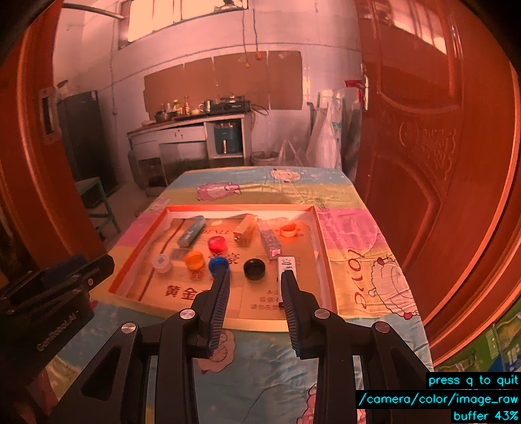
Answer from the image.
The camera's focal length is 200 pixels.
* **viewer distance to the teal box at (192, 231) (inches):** 13.5
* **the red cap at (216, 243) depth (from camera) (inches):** 12.2
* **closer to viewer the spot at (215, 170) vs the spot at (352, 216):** spot at (352, 216)
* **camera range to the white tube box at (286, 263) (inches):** 10.8
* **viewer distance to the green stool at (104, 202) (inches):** 51.2
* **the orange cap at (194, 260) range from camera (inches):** 11.1
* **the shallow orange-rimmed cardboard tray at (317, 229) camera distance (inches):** 12.5
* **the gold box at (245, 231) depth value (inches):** 13.0
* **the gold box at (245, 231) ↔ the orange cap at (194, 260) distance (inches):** 3.8
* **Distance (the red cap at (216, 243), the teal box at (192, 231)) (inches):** 2.5
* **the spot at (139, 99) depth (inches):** 71.0
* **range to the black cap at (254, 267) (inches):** 10.6
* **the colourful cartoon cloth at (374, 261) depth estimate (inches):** 11.0
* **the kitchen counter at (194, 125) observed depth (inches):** 59.8
